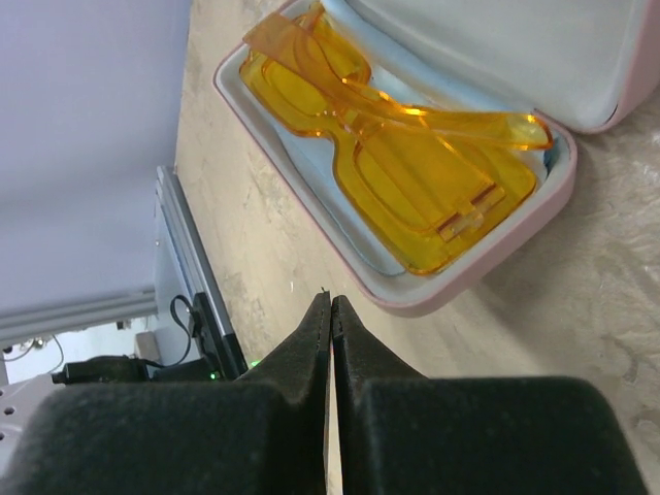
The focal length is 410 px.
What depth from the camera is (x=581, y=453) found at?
0.100 feet

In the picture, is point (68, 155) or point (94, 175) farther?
point (94, 175)

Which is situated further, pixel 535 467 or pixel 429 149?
pixel 429 149

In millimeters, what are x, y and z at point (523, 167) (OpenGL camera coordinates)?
(51, 23, -109)

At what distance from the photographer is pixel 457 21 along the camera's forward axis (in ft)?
0.458

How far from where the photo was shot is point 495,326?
145 mm

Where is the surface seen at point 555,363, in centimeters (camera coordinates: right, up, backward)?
(6.9, -3.5, -12.7)

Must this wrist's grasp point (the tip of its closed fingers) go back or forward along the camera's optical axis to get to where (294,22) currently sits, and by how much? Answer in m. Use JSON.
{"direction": "forward", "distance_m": 0.029}

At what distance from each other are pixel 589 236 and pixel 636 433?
5.6 cm

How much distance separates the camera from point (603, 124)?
107mm

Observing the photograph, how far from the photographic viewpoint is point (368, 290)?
0.380 ft

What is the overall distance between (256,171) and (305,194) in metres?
0.170

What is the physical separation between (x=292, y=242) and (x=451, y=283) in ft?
0.567

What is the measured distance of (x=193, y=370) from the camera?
407mm

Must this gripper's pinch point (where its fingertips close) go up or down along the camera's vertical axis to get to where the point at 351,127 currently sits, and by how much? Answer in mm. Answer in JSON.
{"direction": "up", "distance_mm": 62}

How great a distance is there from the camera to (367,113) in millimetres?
142

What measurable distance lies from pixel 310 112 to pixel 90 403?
0.148 meters

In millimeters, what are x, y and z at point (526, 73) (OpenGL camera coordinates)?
(58, 55, -122)

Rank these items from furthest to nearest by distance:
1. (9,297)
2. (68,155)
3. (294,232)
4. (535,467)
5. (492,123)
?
1. (9,297)
2. (68,155)
3. (294,232)
4. (492,123)
5. (535,467)

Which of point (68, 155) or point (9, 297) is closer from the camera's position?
point (68, 155)

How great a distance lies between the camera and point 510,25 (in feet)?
0.407

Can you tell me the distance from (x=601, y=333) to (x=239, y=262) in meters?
0.294

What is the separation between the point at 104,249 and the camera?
1.979 feet

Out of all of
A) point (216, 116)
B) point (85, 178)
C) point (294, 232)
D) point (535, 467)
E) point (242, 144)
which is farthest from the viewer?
point (85, 178)

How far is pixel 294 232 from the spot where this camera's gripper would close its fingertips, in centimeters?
12.1

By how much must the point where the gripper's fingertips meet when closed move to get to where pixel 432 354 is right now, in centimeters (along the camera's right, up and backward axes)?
(4.2, -2.8, -2.4)

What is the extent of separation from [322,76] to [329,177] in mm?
40
